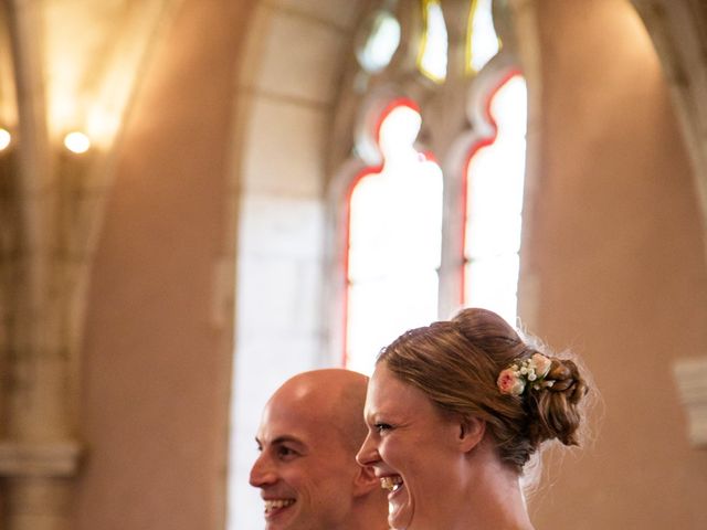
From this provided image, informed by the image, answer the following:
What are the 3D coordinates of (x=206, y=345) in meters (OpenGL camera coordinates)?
(-0.75, -0.41, -8.00)

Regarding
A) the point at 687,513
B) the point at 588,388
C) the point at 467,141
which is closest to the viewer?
the point at 588,388

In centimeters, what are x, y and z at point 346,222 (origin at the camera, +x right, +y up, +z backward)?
(-4, 22, -820)

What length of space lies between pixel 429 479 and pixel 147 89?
20.1 ft

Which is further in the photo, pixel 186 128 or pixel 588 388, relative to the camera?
pixel 186 128

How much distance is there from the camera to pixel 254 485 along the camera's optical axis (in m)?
3.69

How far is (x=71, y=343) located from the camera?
8.70 m

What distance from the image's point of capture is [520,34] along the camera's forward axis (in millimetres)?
6539

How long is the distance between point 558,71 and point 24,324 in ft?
12.3

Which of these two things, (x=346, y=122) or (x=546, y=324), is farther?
(x=346, y=122)

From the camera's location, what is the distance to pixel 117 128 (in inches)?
336

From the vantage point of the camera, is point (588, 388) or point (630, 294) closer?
point (588, 388)

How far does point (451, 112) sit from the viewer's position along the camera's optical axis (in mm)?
7516

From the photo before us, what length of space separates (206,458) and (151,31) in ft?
7.60

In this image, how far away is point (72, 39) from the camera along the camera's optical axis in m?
8.45

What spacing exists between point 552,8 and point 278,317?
2.38 meters

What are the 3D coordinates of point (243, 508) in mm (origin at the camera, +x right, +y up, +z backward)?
(-545, -1208, -7773)

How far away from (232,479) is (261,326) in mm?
786

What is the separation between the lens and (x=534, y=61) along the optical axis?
6.44 metres

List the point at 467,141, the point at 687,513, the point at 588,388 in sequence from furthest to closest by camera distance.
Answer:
the point at 467,141 > the point at 687,513 > the point at 588,388

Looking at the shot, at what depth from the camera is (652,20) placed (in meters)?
5.59

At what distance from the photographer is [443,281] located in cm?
737

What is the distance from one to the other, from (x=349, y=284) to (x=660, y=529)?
299 cm
